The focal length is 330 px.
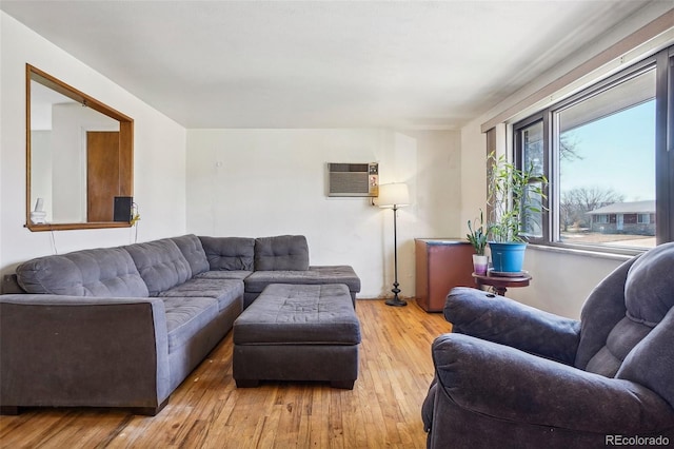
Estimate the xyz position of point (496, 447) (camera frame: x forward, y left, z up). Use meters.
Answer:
(0.88, -0.43, -0.60)

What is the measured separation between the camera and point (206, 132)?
4.33 meters

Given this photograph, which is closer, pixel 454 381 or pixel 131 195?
pixel 454 381

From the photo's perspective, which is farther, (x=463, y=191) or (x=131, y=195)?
(x=463, y=191)

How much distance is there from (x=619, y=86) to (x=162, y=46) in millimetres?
3022

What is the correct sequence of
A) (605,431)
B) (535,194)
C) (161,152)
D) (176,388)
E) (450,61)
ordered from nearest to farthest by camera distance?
(605,431) → (176,388) → (450,61) → (535,194) → (161,152)

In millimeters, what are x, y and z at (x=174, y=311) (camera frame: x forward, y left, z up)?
(2191, 1079, -576)

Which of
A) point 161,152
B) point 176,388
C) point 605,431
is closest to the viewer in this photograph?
point 605,431

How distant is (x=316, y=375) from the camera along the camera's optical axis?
6.63 ft

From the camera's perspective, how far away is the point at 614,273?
4.50ft

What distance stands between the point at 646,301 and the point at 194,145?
4520 millimetres

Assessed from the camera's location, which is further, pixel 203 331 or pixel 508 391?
pixel 203 331

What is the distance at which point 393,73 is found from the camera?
2.64 m

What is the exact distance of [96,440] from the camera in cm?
155

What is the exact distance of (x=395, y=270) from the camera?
4.18 metres

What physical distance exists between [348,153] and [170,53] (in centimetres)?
241

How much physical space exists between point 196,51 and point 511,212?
8.52ft

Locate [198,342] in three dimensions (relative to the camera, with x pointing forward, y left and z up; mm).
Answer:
(2221, 931, -789)

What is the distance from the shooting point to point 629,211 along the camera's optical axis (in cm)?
205

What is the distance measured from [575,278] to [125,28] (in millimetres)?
3384

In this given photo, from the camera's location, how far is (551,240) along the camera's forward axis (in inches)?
108

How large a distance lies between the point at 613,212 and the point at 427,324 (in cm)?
181

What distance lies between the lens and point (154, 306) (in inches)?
68.2
